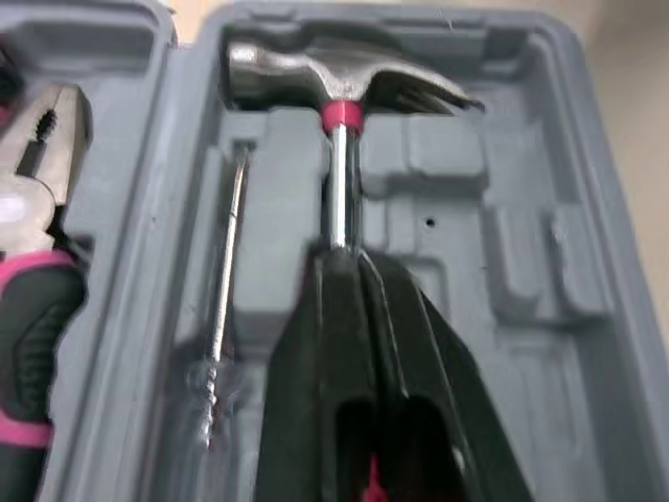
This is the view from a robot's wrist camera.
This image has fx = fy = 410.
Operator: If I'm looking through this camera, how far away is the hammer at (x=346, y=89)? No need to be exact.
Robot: 0.11m
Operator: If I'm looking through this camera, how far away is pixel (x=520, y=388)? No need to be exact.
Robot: 0.10m
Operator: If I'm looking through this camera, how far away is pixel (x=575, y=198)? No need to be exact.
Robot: 0.11m
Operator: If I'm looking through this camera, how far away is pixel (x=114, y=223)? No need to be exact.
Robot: 0.10m
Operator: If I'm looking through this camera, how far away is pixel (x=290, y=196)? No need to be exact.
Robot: 0.10m
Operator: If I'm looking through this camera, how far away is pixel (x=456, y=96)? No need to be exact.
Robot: 0.12m
